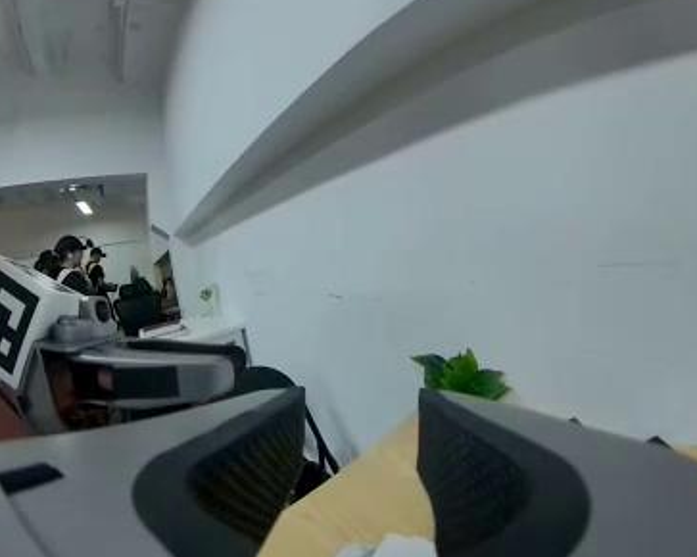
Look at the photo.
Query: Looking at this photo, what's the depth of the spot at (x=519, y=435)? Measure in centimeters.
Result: 7.0
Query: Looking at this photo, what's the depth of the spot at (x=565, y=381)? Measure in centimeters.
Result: 43.5
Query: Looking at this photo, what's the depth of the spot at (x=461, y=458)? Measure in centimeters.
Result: 8.1
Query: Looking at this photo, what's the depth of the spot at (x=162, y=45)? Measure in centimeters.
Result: 197.5
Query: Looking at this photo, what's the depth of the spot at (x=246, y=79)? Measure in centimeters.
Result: 79.5
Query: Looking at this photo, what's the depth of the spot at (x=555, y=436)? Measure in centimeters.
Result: 6.5
